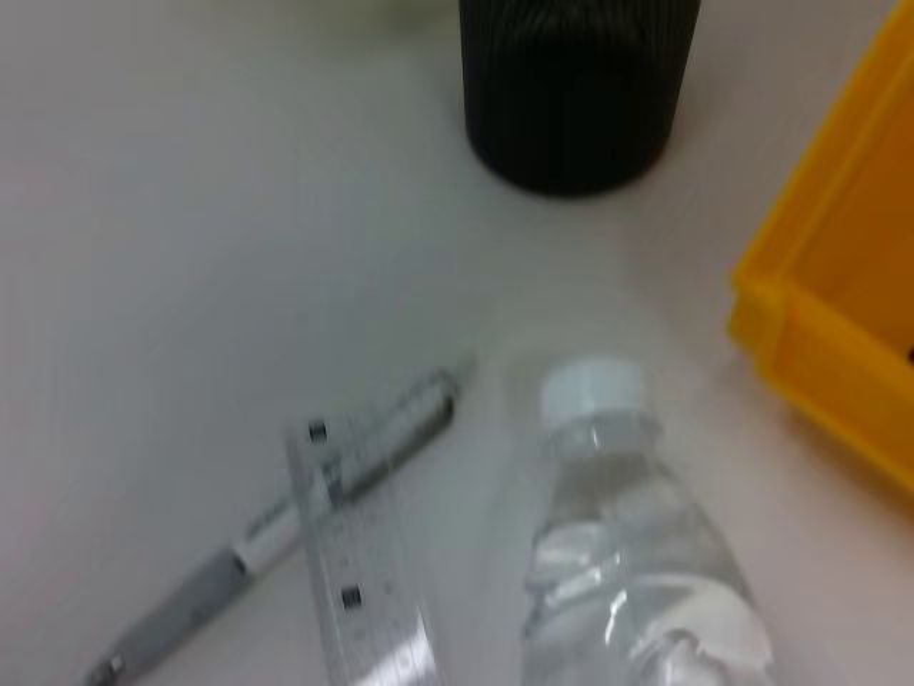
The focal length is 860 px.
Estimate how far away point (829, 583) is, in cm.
24.8
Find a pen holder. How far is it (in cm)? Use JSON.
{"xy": [579, 86], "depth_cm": 27.8}
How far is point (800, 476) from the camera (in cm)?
26.4
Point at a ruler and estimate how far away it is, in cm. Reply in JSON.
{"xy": [359, 586], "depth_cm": 25.2}
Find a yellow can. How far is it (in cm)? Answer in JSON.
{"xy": [843, 286], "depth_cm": 28.5}
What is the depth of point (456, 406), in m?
0.281
